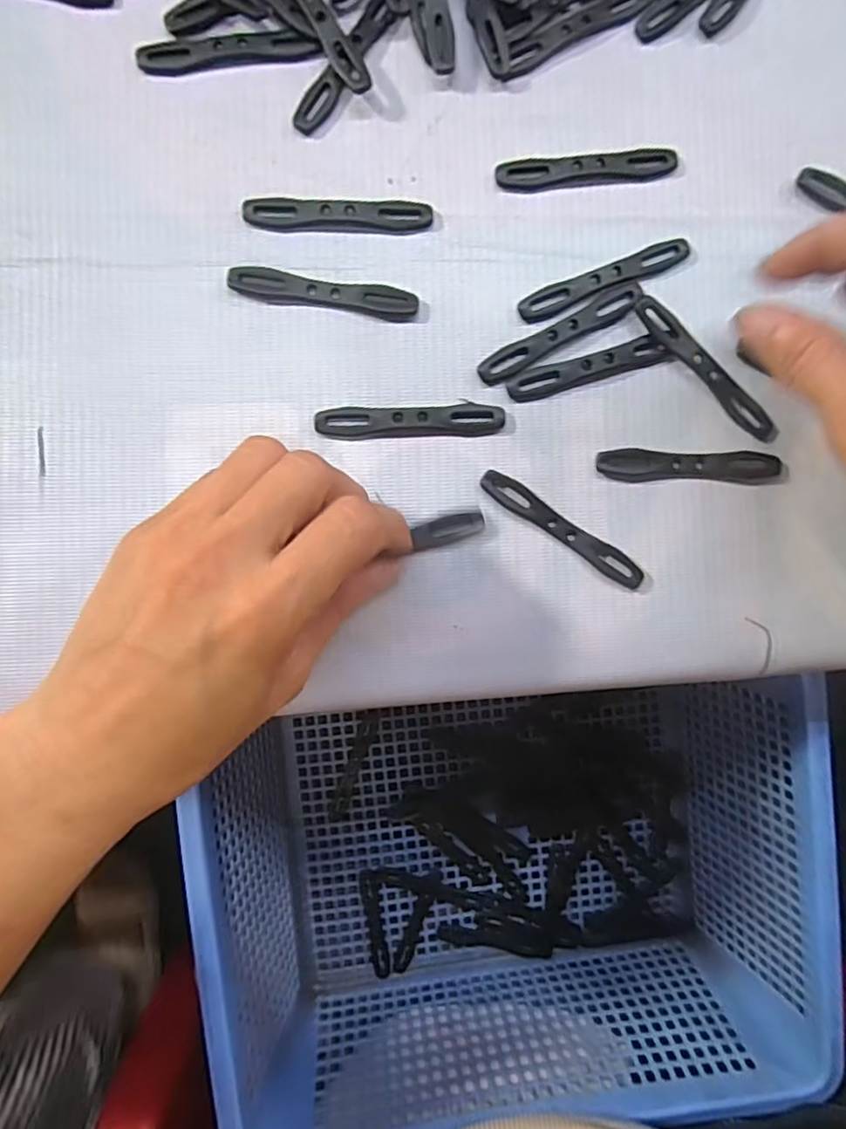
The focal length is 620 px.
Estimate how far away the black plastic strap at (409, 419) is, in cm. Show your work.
Edges: (313, 424), (506, 419)
True span ≈ 7.1 cm
Apparent span = √((506 − 313)² + (424 − 419)²) = 193 px
Depth = focal length × true span / apparent span = 620 × 7.1 / 193 = 22.8 cm
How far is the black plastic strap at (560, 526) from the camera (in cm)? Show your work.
Edges: (483, 475), (642, 584)
True span ≈ 7.1 cm
Apparent span = √((642 − 483)² + (584 − 475)²) = 193 px
Depth = focal length × true span / apparent span = 620 × 7.1 / 193 = 22.8 cm
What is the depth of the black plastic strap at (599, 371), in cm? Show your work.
Edges: (506, 392), (662, 346)
True span ≈ 6.0 cm
Apparent span = √((662 − 506)² + (392 − 346)²) = 163 px
Depth = focal length × true span / apparent span = 620 × 6.0 / 163 = 22.8 cm
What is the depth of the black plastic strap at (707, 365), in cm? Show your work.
Edges: (637, 299), (773, 441)
True span ≈ 7.4 cm
Apparent span = √((773 − 637)² + (441 − 299)²) = 197 px
Depth = focal length × true span / apparent span = 620 × 7.4 / 197 = 23.3 cm
